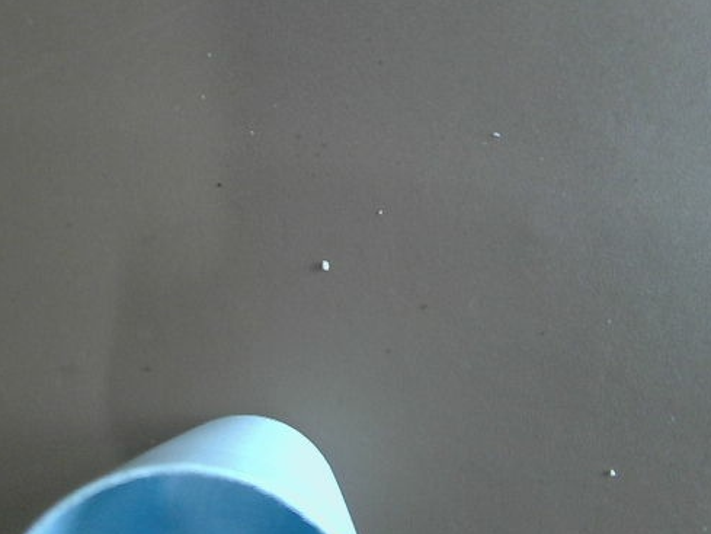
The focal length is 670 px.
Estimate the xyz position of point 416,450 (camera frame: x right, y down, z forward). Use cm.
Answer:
(1.9, 5.6, 20.8)

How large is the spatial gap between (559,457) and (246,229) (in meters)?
0.118

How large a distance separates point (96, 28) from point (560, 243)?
0.518 ft

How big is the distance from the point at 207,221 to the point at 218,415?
0.196ft

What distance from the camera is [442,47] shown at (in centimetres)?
20.6

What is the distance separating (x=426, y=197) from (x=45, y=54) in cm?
12.7

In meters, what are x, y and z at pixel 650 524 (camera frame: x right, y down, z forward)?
(0.089, 0.078, 0.210)

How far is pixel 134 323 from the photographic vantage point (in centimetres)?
20.6

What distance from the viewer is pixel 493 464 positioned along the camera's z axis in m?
0.209

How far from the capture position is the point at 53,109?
204 millimetres

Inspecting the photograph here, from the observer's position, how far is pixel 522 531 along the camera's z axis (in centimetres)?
21.0

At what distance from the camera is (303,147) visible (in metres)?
0.206

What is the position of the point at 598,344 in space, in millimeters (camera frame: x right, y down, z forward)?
(74, 23, 209)

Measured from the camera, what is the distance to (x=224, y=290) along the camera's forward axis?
20.6 cm

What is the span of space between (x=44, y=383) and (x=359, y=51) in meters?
0.142

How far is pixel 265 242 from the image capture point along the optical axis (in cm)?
20.6

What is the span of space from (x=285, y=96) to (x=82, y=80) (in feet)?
0.209

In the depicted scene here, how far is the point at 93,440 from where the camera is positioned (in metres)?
0.206
